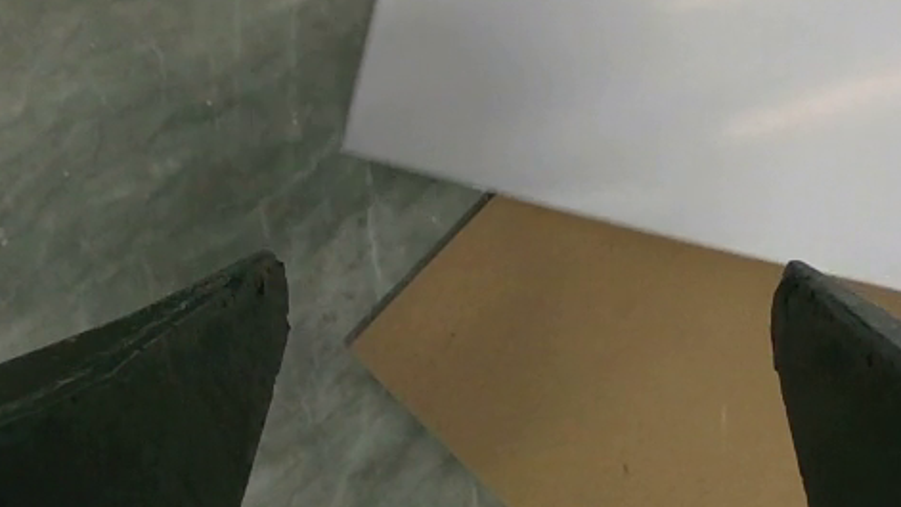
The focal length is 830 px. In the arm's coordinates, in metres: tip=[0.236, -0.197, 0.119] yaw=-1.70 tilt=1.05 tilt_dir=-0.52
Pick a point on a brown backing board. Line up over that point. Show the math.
Brown backing board: at (572, 351)
Spot straight below the gripper: (336, 246)
Error right in the image: about 0.081 m
Error up in the image: about -0.037 m
Image right, in the arm's axes = (cos(yaw), sin(yaw)) = (cos(-1.70), sin(-1.70)) = (-0.129, -0.992)
Image up, in the arm's axes = (-sin(yaw), cos(yaw)) = (0.992, -0.129)
Move = error right * image right + error up * image up = 0.081 * (-0.129, -0.992) + (-0.037) * (0.992, -0.129) = (-0.047, -0.076) m
New position = tip + move = (0.236, -0.197) + (-0.047, -0.076) = (0.189, -0.273) m
Length of the move = sqrt((-0.047)^2 + (-0.076)^2) = 0.089 m
Already lined up (within 0.02 m)? 0.089 >= 0.02, so no
